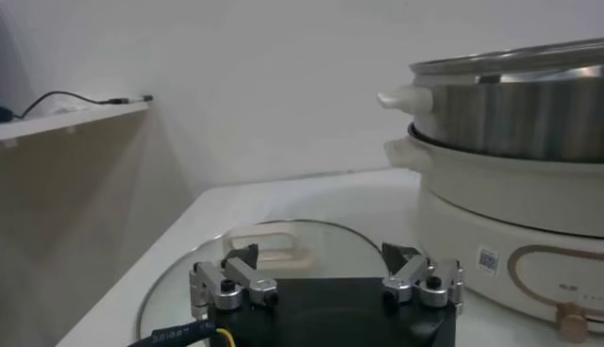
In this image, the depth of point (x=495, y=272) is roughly 26 centimetres.
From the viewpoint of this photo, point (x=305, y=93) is 64 centimetres away.
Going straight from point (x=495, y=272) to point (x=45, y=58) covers 87 centimetres.
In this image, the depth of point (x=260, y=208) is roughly 57 centimetres.
